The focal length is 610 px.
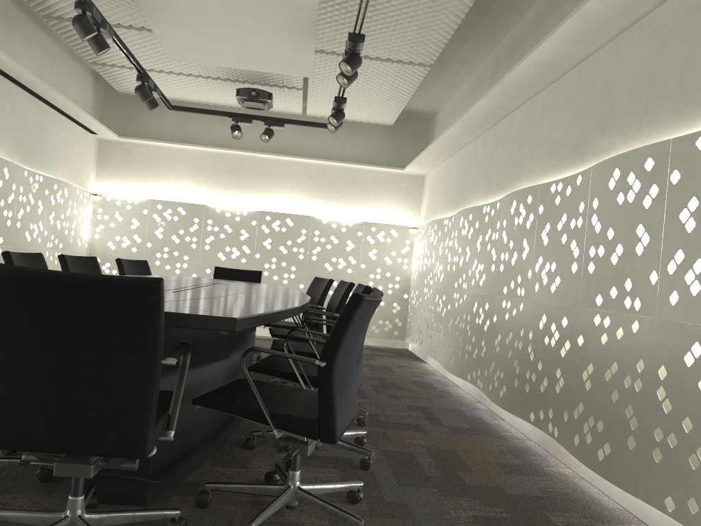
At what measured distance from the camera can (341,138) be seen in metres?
7.02

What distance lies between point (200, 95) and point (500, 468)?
4975 mm

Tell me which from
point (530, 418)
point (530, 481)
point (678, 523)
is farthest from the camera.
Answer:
point (530, 418)

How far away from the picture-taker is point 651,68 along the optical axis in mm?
2501

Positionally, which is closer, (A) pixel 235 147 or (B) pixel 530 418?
(B) pixel 530 418

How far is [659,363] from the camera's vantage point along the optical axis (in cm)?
213

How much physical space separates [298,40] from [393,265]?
3672 millimetres

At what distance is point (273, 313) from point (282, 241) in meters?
4.78

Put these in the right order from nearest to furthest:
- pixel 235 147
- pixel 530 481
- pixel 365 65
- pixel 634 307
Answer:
pixel 634 307 → pixel 530 481 → pixel 365 65 → pixel 235 147

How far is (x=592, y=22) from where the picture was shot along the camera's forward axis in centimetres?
269

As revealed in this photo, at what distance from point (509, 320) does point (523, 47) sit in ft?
6.11

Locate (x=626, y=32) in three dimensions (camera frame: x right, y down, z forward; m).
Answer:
(1.24, -1.04, 2.73)

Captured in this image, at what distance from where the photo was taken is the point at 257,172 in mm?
6928

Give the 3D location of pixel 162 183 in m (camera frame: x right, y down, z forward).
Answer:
(-2.12, -0.89, 6.84)

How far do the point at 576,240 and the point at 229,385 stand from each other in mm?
1760

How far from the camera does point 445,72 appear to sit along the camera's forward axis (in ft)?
17.7

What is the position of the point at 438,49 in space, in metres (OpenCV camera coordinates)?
(0.64, -1.56, 4.43)

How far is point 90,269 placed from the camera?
398 centimetres

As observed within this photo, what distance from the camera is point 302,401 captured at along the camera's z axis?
1973 mm

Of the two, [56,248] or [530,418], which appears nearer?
[530,418]

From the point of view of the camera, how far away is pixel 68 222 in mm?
5968

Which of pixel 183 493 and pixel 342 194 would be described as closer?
pixel 183 493

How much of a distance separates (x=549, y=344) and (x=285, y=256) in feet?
13.7
